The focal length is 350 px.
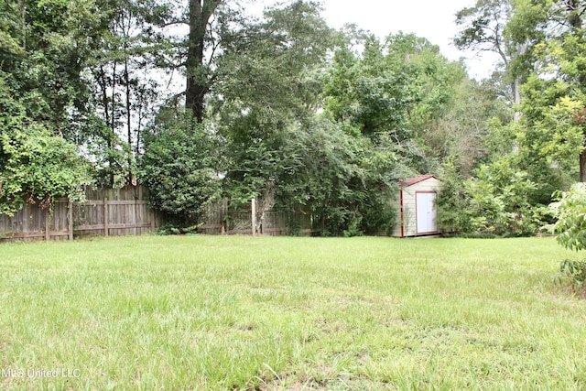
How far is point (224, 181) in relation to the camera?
12.1 meters

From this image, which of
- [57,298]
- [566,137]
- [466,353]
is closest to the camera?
[466,353]

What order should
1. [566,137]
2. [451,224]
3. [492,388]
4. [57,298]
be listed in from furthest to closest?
[451,224]
[566,137]
[57,298]
[492,388]

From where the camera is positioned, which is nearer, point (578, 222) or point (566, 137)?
point (578, 222)

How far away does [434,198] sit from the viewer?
1351 cm

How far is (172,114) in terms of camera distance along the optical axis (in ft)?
41.0

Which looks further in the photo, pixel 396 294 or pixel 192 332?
pixel 396 294

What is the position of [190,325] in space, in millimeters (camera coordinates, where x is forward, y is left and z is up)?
(2197, 648, -825)

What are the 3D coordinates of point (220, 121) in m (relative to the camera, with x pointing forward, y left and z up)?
(13.10, 2.75, 2.81)

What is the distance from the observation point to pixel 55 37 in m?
8.88

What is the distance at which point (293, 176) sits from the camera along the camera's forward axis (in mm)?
12281

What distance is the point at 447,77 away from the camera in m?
19.9

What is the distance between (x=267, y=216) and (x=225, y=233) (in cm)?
161

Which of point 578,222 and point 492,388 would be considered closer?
point 492,388

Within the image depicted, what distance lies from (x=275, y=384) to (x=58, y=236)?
10080mm

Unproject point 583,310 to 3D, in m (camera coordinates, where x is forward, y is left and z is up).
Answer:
(2.69, -2.26, -0.90)

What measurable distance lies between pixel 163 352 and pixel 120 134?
39.0 ft

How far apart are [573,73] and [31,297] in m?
15.1

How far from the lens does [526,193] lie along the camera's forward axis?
13.1 metres

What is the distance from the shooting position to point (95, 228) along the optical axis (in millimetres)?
10211

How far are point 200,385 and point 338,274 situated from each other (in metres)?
2.82

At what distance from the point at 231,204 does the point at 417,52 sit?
2327cm

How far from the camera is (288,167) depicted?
12016mm
